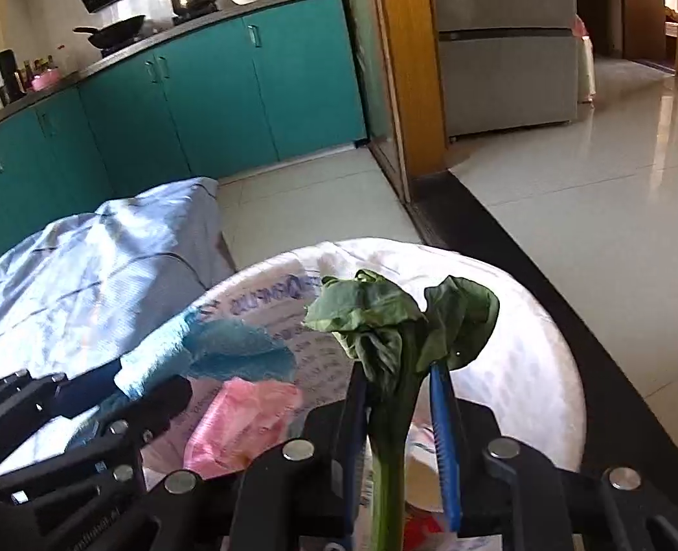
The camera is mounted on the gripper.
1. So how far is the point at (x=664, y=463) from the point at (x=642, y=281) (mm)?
roughly 538 millimeters
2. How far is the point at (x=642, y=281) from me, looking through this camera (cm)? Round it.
Somewhere near 80 centimeters.
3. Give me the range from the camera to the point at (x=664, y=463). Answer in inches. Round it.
Its depth is about 17 inches.
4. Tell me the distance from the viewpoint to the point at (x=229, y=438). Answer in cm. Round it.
The camera is 22 centimeters from the point at (x=229, y=438).
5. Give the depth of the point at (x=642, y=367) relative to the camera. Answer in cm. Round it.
Around 63 centimeters.
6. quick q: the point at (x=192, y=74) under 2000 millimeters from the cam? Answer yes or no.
yes
